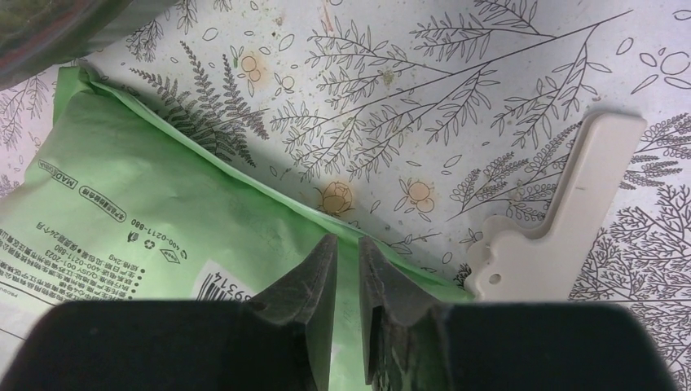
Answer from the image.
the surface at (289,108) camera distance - 182 mm
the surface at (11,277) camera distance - 168 mm
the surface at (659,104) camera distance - 131 mm
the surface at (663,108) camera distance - 131 mm
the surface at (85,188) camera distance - 166 mm
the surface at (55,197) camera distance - 166 mm
